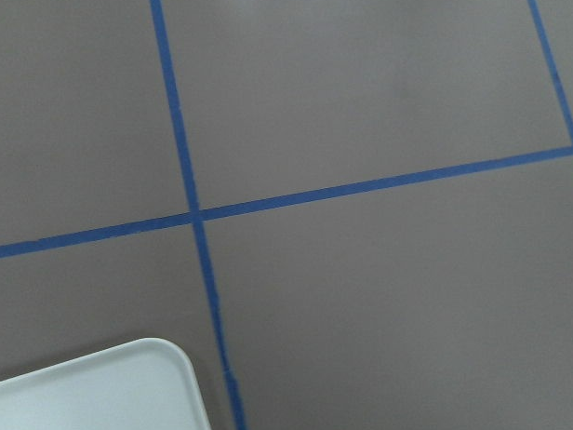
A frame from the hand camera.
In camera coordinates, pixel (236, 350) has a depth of 37.3 cm.
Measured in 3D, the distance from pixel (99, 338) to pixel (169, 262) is 8.3 cm.
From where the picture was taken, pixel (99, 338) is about 35.9 cm away.
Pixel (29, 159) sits 37.0 cm from the camera.
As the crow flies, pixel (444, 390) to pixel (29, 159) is 42.0 cm.
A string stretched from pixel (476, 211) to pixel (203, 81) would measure 29.1 cm.
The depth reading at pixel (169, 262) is 37.5 cm.
